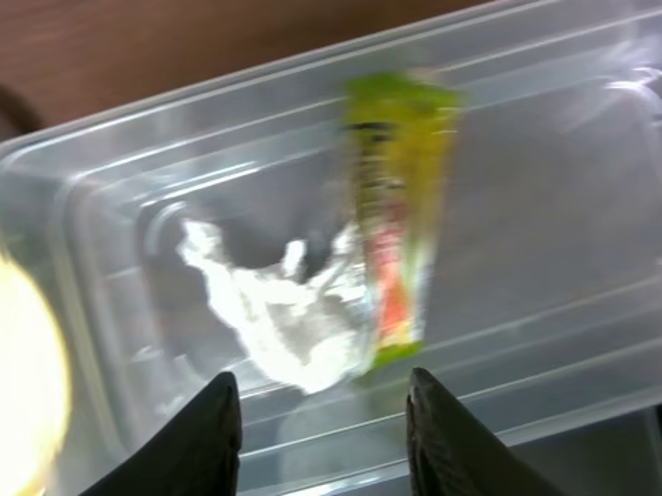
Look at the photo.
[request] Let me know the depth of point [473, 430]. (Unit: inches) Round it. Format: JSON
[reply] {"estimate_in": 3}
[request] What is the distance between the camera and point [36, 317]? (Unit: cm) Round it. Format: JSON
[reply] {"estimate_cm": 22}
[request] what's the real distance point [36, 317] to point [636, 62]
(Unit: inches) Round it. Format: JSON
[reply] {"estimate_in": 13}
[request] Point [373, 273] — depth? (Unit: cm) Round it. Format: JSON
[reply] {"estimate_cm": 20}
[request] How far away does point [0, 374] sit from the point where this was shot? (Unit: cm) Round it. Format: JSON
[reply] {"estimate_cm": 23}
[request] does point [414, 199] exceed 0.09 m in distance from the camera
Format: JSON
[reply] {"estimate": true}
